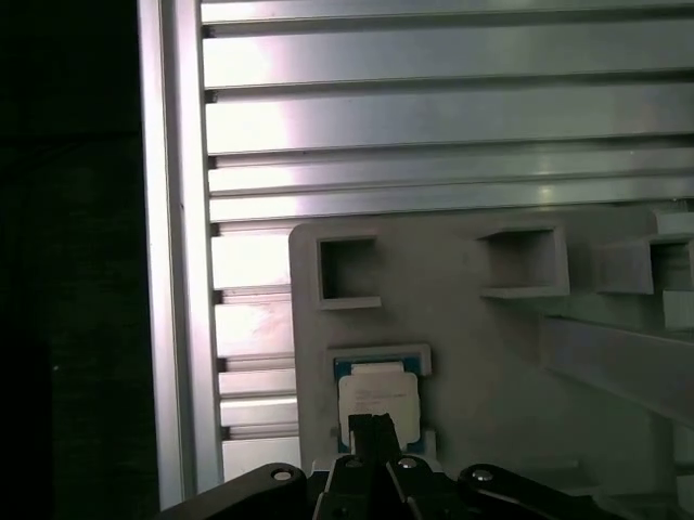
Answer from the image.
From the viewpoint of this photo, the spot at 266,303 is 0.253 m away.
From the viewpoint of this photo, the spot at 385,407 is 0.231 m away.
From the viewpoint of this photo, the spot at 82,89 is 1.076 m away.
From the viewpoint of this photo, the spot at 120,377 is 1.070 m away.
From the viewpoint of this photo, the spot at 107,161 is 1.081 m away.
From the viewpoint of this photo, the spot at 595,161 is 0.260 m away.
